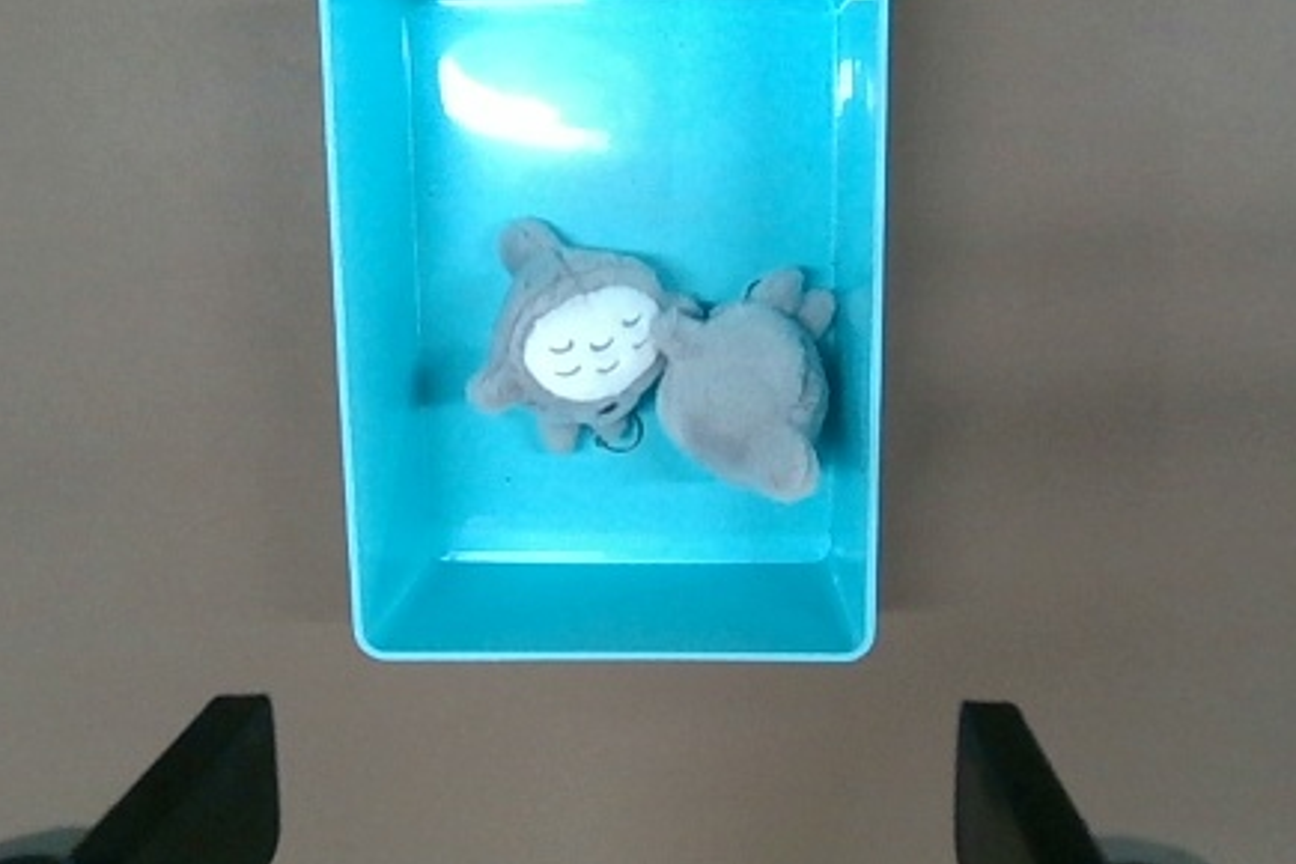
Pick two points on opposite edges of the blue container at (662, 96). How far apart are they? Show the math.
Real span ≈ 24.6 cm
Edges: (338, 299), (883, 299)
Span in pixels = 883 - 338 = 545 px
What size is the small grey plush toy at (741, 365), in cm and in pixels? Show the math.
Real span ≈ 8.8 cm
Edges: (733, 483), (746, 299)
Span in pixels = √((746 - 733)² + (483 - 299)²) = 184 px
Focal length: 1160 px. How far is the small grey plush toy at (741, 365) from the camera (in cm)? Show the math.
Distance from the camera = focal length × real span / span in pixels = 1160 × 8.8 / 184 = 55.5 cm
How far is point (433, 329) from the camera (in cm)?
61.3
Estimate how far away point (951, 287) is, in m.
0.605
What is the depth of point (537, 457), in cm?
62.3
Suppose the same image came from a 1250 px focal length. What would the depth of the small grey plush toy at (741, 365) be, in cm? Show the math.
Distance from the camera = focal length × real span / span in pixels = 1250 × 8.8 / 184 = 59.8 cm
